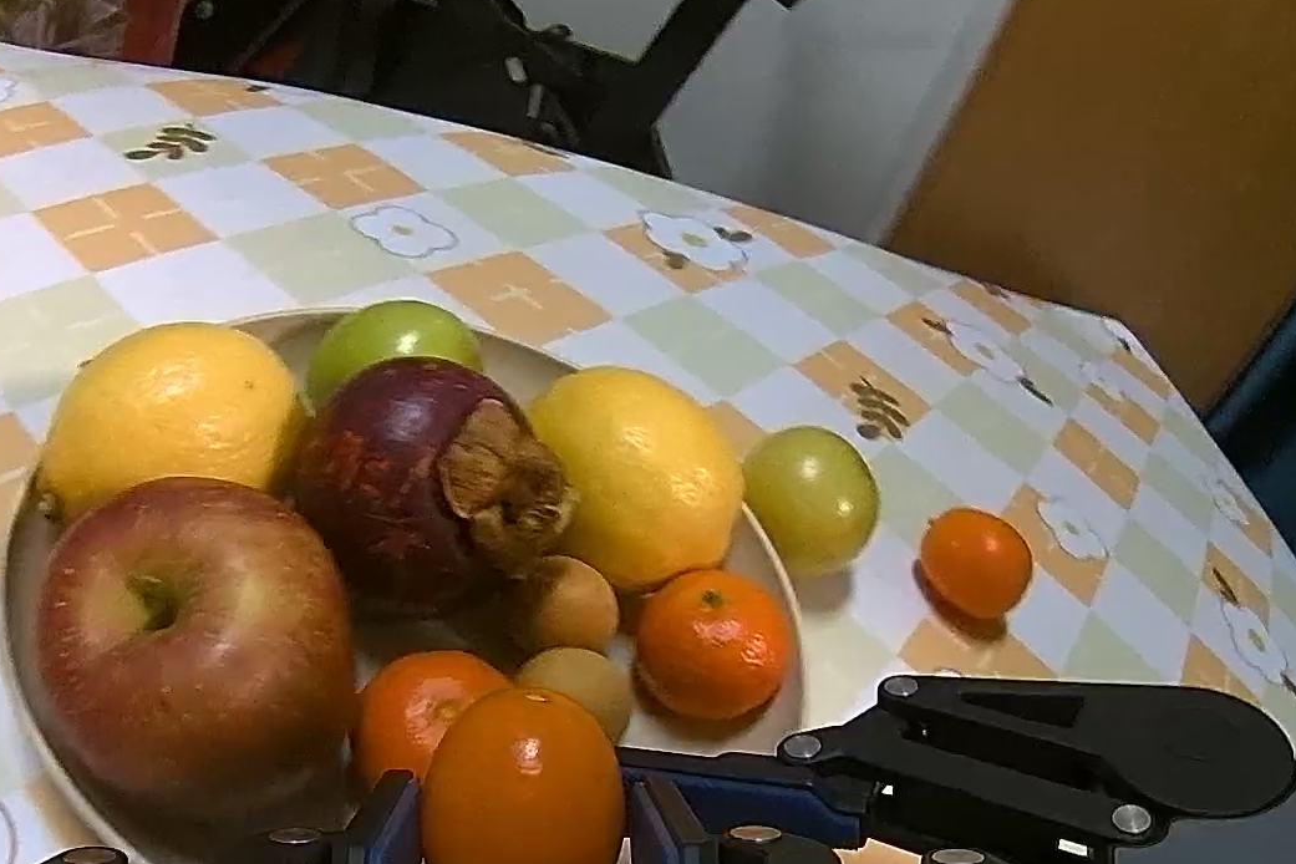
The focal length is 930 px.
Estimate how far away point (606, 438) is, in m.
0.222
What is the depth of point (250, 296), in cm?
30.5
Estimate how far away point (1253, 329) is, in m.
0.559
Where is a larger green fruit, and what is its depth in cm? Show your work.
Location: (387, 330)
Endpoints: (309, 364), (467, 327)
Span in the image = √((467 - 309)² + (364 - 327)²) = 162 px
Real span ≈ 4.4 cm
Depth = focal length · real span / span in the image = 930 · 4.4 / 162 = 25.3 cm
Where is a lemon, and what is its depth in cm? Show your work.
Location: (650, 466)
Endpoints: (617, 368), (667, 578)
Span in the image = √((667 - 617)² + (578 - 368)²) = 216 px
Real span ≈ 5.5 cm
Depth = focal length · real span / span in the image = 930 · 5.5 / 216 = 23.7 cm
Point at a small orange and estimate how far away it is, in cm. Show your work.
Location: (712, 651)
Endpoints: (639, 627), (788, 664)
Span in the image = √((788 - 639)² + (664 - 627)²) = 154 px
Real span ≈ 3.7 cm
Depth = focal length · real span / span in the image = 930 · 3.7 / 154 = 22.3 cm
